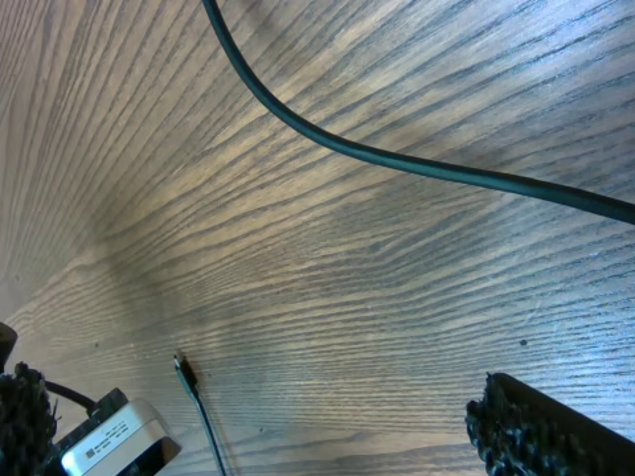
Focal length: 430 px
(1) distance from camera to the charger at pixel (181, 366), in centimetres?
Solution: 29.8 cm
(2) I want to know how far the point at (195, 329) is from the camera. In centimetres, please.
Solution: 27.5 cm
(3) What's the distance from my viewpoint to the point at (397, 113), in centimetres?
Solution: 14.9 cm
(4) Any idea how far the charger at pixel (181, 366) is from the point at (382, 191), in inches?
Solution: 8.3 in
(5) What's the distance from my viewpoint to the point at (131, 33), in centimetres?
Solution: 20.1 cm
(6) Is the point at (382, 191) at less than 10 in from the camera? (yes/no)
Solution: yes
